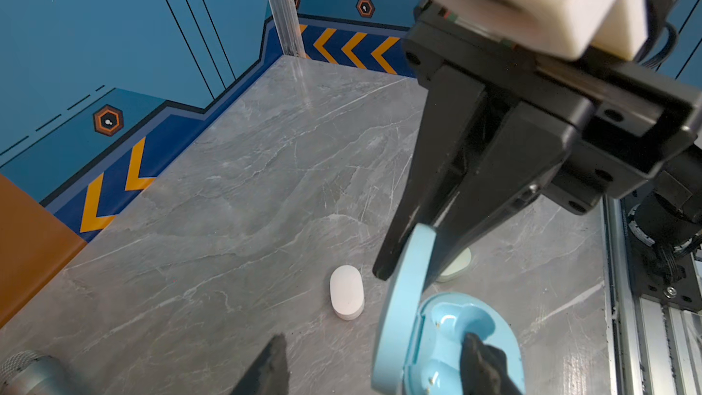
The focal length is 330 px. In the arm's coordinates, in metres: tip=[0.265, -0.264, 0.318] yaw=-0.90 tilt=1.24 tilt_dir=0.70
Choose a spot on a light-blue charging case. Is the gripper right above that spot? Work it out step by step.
Light-blue charging case: pixel (459, 310)
Spot straight below the gripper: (371, 354)
Gap right in the picture ≈ 0.032 m
Gap up in the picture ≈ 0.022 m
Picture right, in the arm's axes = (cos(yaw), sin(yaw)) = (cos(-0.90), sin(-0.90)) = (0.622, -0.783)
Picture up, in the arm's axes = (-sin(yaw), cos(yaw)) = (0.783, 0.622)
Move = gap right × picture right + gap up × picture up = 0.032 × (0.622, -0.783) + 0.022 × (0.783, 0.622) = (0.037, -0.011) m
New position = tip + move = (0.265, -0.264) + (0.037, -0.011) = (0.302, -0.275) m
Distance to move = √(0.037² + (-0.011)²) = 0.039 m
Lined up (within 0.02 m)? 0.039 ≥ 0.02, so no
